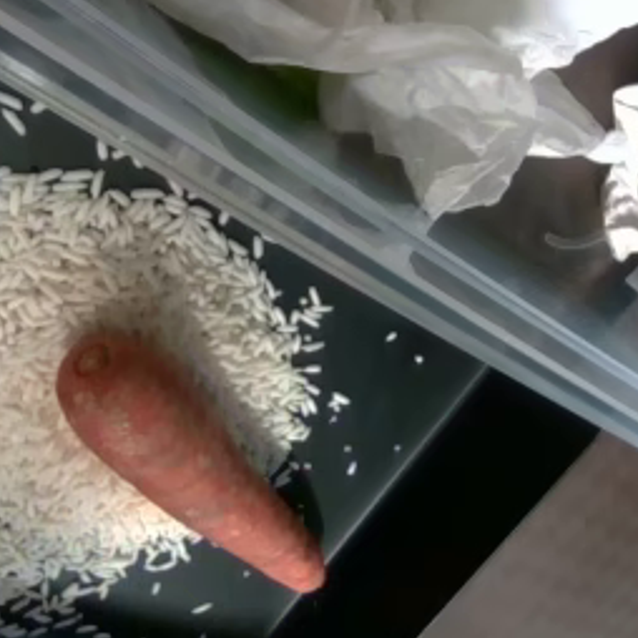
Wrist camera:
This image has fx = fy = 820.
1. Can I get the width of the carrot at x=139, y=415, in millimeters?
Approx. 23 millimeters.
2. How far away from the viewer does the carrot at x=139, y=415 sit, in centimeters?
Approx. 18.1 centimeters.
